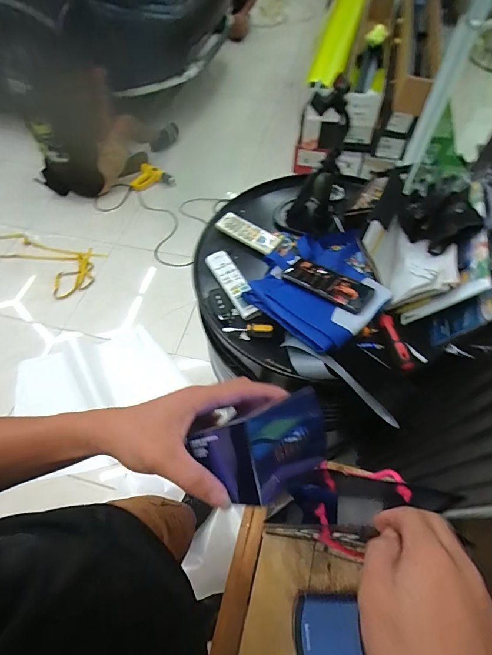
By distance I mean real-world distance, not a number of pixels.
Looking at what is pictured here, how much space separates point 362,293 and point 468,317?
175mm

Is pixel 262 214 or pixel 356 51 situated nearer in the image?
pixel 262 214

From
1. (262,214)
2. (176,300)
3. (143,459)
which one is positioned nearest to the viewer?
(143,459)

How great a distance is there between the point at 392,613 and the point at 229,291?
0.556 metres

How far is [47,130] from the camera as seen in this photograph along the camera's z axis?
1.831 m

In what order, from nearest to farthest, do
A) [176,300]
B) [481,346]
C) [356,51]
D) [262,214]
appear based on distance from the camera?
1. [481,346]
2. [262,214]
3. [176,300]
4. [356,51]

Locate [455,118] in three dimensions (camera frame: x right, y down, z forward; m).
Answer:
(1.191, -1.191, 1.939)

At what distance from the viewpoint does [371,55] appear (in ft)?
6.901

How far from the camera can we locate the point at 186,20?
1945 mm

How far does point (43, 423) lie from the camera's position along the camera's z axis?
1.040ft

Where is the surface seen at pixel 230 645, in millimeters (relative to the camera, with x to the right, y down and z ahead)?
(-24, 509, 545)

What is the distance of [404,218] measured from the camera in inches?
26.17

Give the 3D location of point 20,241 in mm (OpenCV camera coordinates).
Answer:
(-1484, -563, 2240)

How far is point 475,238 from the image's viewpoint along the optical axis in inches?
22.51

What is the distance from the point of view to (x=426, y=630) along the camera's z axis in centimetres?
20.1

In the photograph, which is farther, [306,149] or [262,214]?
[306,149]

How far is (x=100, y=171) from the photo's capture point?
1991mm

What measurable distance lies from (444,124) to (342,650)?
2212 mm

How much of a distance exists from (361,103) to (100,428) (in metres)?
2.017

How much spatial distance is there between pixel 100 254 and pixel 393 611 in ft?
7.118

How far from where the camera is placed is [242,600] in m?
0.578

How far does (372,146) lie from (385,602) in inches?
90.27

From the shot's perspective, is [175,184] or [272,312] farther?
[175,184]
